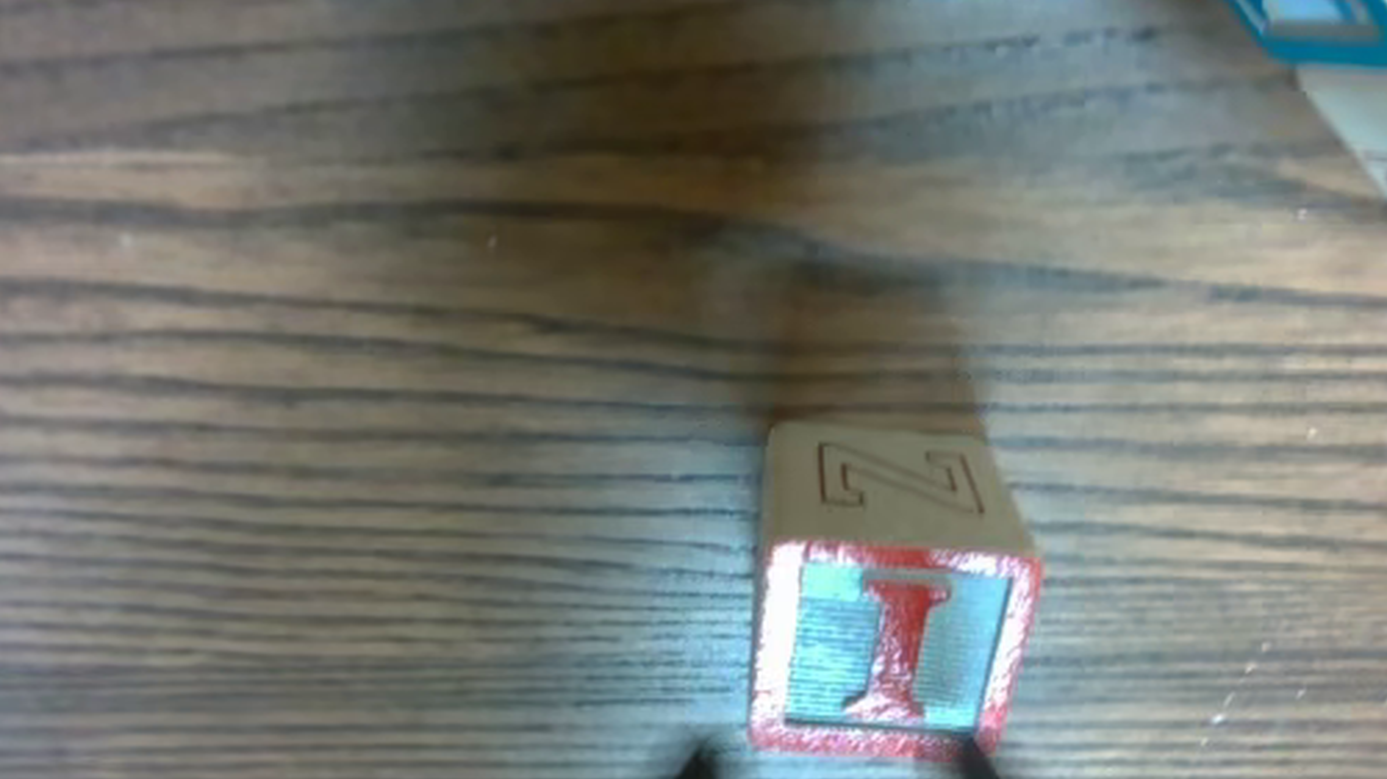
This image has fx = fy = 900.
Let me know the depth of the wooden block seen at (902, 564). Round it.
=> 9 centimeters
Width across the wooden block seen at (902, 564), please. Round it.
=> 3 centimeters
